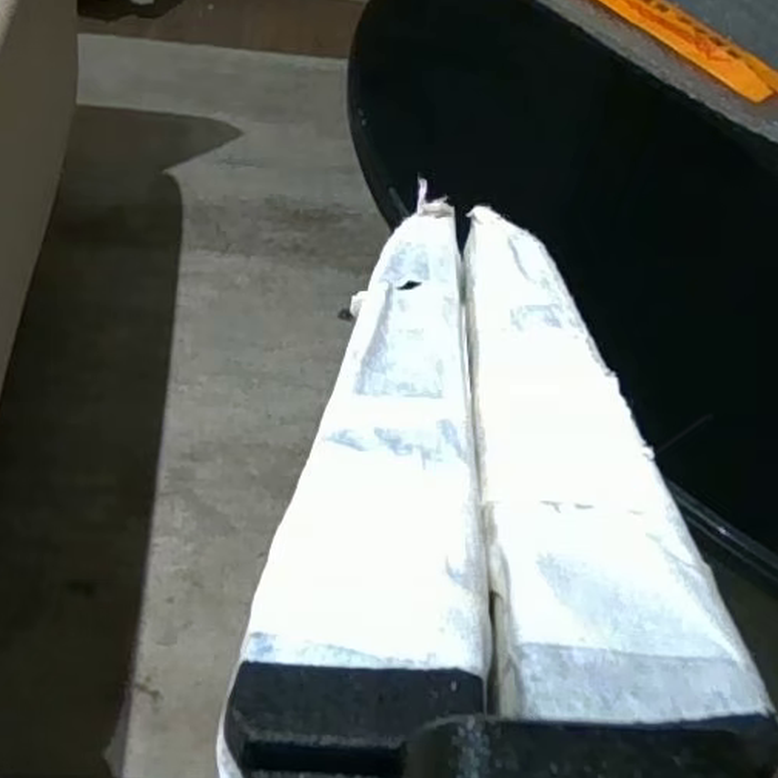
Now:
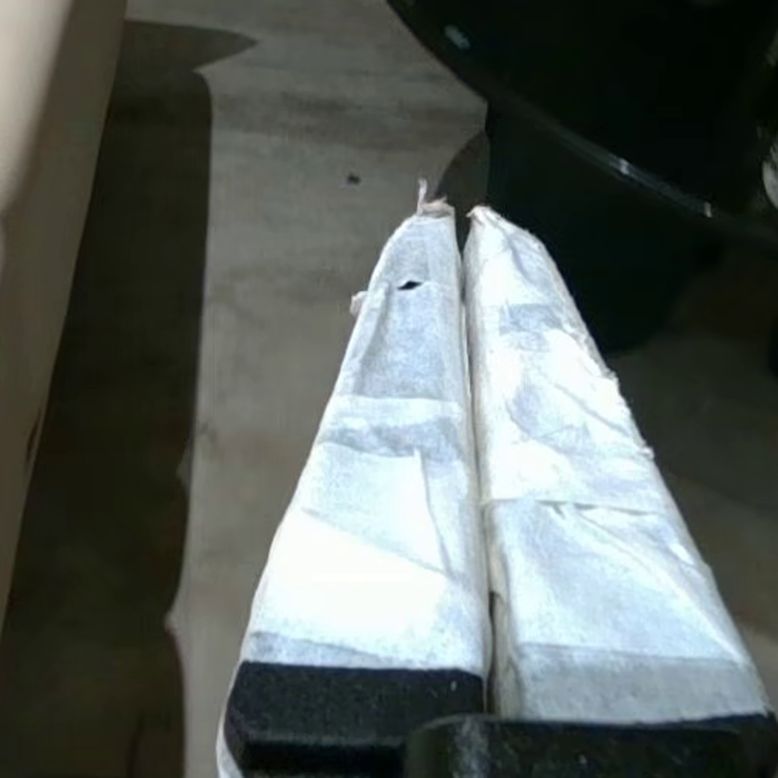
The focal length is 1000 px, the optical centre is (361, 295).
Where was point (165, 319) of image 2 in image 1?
[107, 521]
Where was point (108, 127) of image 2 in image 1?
[58, 249]
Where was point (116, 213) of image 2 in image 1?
[58, 369]
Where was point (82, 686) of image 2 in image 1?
out of view
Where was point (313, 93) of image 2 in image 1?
[302, 199]
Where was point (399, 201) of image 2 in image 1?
hidden
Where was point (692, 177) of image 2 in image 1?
out of view
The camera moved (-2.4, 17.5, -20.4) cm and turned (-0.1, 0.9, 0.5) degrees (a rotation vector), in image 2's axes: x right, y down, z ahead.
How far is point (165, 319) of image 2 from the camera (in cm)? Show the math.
Match in image 1: (107, 521)
Lens distortion: small
With the camera's turn undone = (107, 521) rotated by (0.1, -0.9, -0.5) degrees = (92, 522)
Shift in y = 522 - 319 = 203 px
Pixels from centre = 522 - 295 = 227 px
Depth = (focal length * move down - pixels from centre * move ahead) / shift = (1000 * 17.5 - 227 * (-20.4)) / 203 = (17500 - (-4630.8)) / 203 = 22130.8 / 203 = 109.0 cm
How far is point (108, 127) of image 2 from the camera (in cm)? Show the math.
Match in image 1: (58, 249)
Lens distortion: small
With the camera's turn undone = (58, 249) rotated by (0.1, -0.9, -0.5) degrees = (40, 250)
Shift in y = 250 - 127 = 123 px
Pixels from centre = 250 - 295 = -45 px
Depth = (focal length * move down - pixels from centre * move ahead) / shift = (1000 * 17.5 - (-45) * (-20.4)) / 123 = (17500 - 918) / 123 = 16582 / 123 = 134.8 cm
